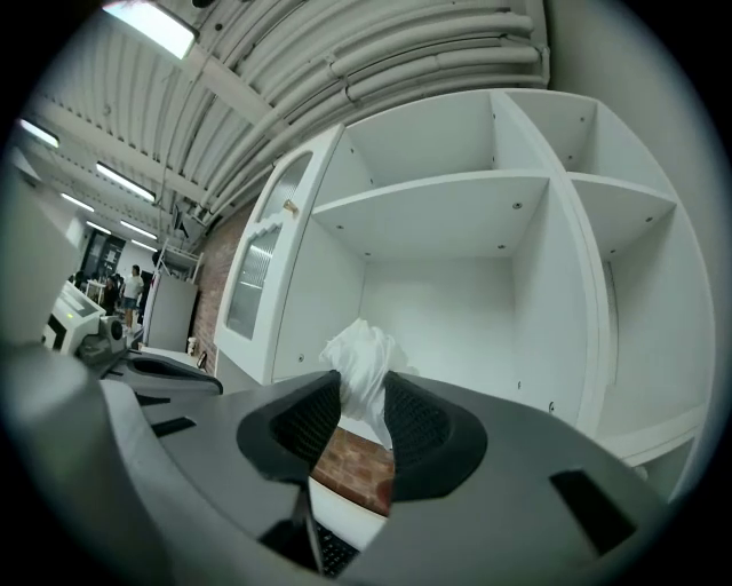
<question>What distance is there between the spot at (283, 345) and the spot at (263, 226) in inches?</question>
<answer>about 11.5 inches</answer>
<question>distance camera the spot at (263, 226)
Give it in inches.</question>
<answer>about 14.8 inches</answer>
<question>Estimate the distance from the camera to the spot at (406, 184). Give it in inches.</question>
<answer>about 8.9 inches</answer>
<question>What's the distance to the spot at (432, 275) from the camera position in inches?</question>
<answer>about 16.2 inches</answer>
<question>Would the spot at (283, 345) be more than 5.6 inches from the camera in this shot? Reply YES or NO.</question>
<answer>YES</answer>
